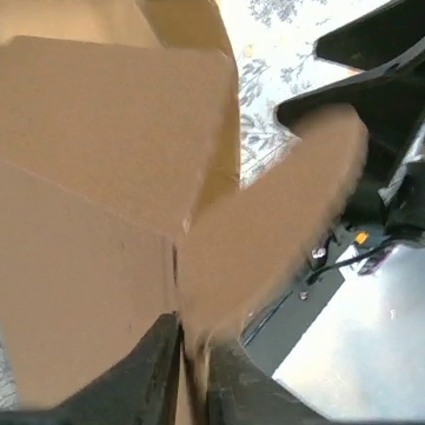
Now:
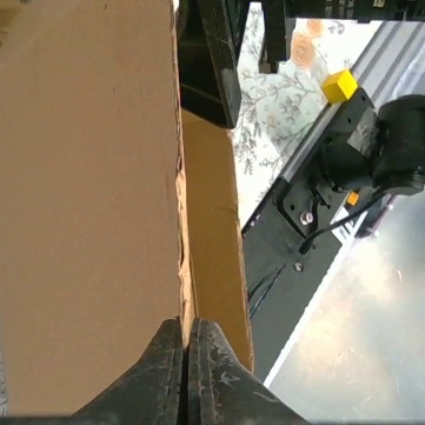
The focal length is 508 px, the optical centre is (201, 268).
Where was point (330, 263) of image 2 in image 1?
[331, 296]
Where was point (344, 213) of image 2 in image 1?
[352, 252]
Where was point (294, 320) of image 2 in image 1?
[291, 344]
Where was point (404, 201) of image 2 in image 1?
[408, 252]
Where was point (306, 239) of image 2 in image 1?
[315, 272]
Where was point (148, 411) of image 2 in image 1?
on the gripper
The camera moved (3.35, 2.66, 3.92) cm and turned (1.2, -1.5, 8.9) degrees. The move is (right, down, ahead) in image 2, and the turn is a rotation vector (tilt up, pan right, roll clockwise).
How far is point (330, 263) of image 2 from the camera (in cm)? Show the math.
Match in image 1: (331, 296)
Lens distortion: small
Without the rotation = (331, 296) rotated by (-1.2, 1.5, -8.9) degrees = (349, 285)
Parallax in y = 285 - 263 = 22 px
Pixels from centre = 285 - 268 = 17 px
Depth = (focal length * move down - pixels from centre * move ahead) / parallax = (508 * 2.66 - 17 * 3.92) / 22 = (1351.28 - 66.64) / 22 = 1284.64 / 22 = 58.4 cm
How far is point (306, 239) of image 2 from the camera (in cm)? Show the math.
Match in image 1: (315, 272)
Lens distortion: small
Without the rotation = (315, 272) rotated by (-1.2, 1.5, -8.9) degrees = (329, 264)
Parallax in y = 264 - 239 = 25 px
Pixels from centre = 264 - 268 = -4 px
Depth = (focal length * move down - pixels from centre * move ahead) / parallax = (508 * 2.66 - (-4) * 3.92) / 25 = (1351.28 - (-15.68)) / 25 = 1366.96 / 25 = 54.7 cm
